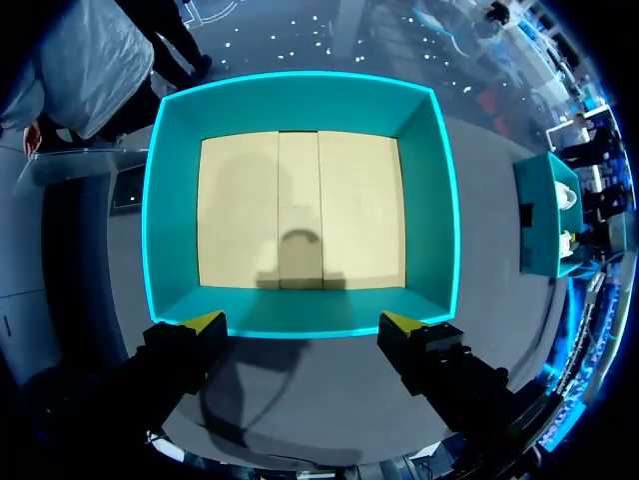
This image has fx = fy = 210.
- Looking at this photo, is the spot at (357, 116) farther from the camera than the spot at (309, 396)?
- no
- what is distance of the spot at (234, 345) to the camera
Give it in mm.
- approx. 333 mm
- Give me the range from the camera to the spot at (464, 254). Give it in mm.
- approx. 347 mm
